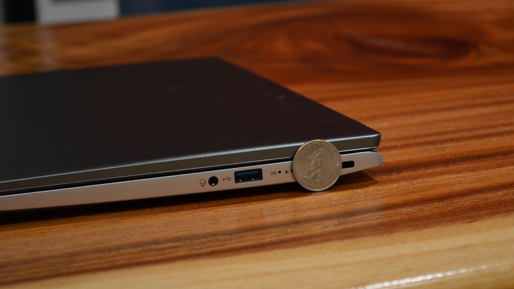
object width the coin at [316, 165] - 2.4 centimetres
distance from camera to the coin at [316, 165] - 33.0 centimetres
